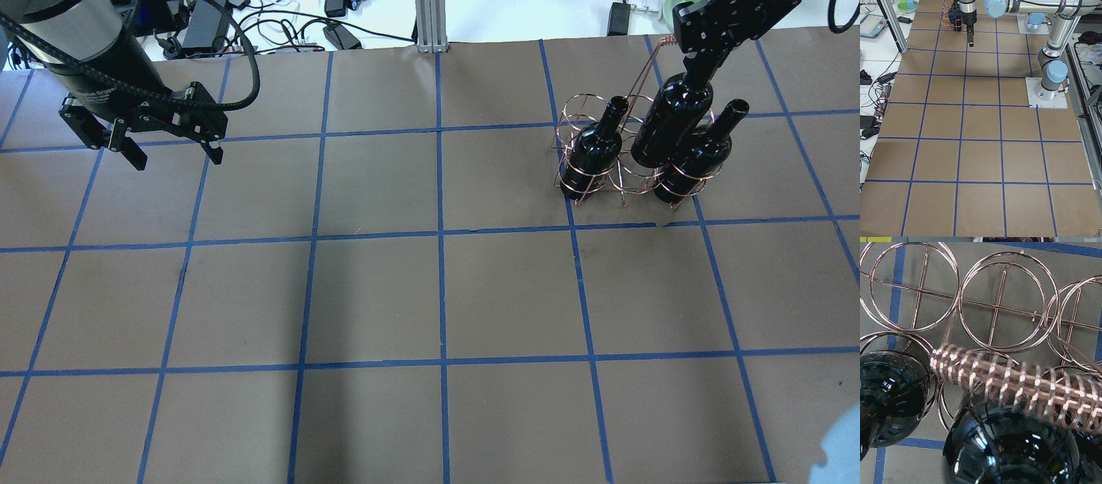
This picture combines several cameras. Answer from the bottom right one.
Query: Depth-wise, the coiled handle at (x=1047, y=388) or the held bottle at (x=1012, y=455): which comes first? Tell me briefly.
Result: The nearer one is the coiled handle.
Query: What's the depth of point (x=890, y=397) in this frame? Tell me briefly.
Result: Looks like 11.0 inches.
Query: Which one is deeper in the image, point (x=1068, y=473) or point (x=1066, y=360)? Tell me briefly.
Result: Farther: point (x=1066, y=360)
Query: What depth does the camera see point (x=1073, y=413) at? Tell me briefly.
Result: 5.8 inches or so.
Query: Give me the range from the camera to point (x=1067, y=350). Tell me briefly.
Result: Roughly 17.7 inches from the viewpoint.
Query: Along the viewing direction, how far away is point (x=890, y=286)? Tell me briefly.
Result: I'd say 17.8 inches.
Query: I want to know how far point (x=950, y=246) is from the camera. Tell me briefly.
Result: Somewhere near 17.7 inches.
